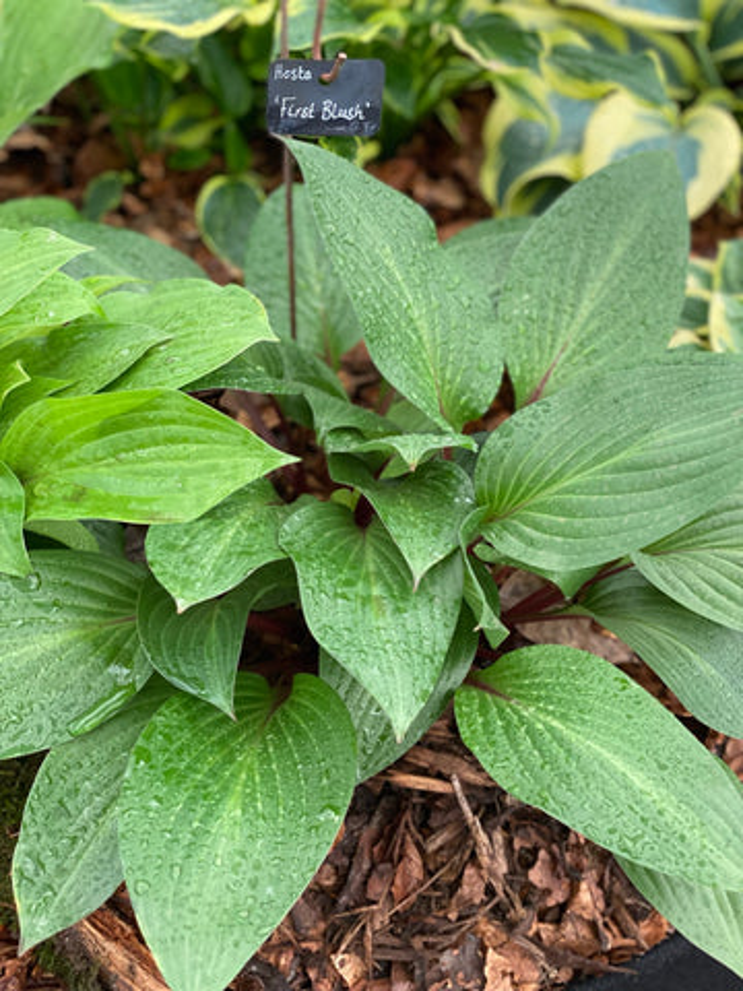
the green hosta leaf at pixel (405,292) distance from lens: 92.0 cm
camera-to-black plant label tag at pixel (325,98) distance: 92.8 cm
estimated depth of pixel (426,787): 95.7 cm
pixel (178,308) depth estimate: 92.3 cm
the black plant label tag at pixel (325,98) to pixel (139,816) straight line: 45.5 cm
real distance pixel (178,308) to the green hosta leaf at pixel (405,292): 14.3 cm
